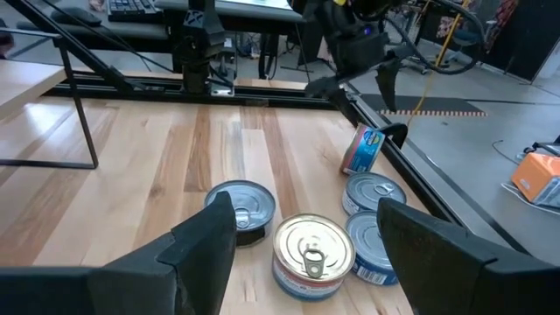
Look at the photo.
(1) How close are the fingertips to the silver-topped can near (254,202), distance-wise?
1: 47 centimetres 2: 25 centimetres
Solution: 2
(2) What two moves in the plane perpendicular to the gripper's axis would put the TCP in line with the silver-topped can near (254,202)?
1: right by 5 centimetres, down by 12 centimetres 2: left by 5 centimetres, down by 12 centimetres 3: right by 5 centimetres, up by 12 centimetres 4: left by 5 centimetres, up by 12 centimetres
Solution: 2
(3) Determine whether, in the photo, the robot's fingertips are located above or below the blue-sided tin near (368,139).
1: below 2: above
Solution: 1
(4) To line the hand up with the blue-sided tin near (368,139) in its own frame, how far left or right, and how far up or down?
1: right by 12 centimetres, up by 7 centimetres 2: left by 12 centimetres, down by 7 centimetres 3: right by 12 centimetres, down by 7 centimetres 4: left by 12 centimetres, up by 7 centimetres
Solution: 3
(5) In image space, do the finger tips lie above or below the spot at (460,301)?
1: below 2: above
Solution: 2
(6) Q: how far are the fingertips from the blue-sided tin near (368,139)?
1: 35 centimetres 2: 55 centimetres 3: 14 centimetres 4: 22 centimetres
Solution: 1
